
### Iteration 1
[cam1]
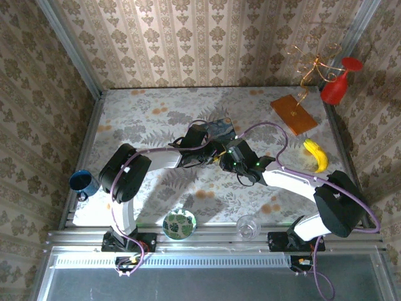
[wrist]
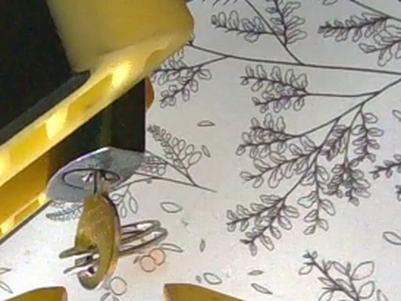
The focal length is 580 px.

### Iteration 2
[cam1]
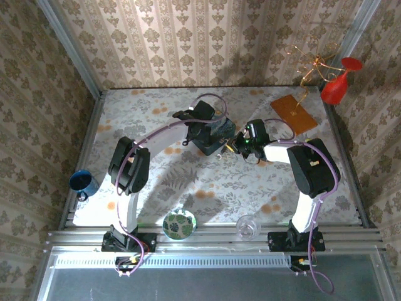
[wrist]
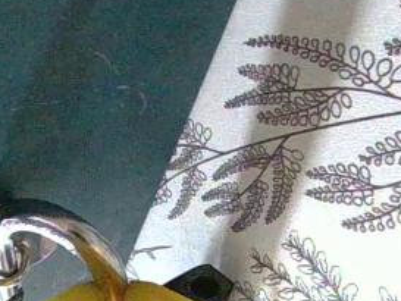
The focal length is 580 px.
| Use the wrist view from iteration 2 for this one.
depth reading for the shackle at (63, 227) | 0.093 m. |
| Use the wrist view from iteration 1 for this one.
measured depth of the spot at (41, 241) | 0.191 m. |
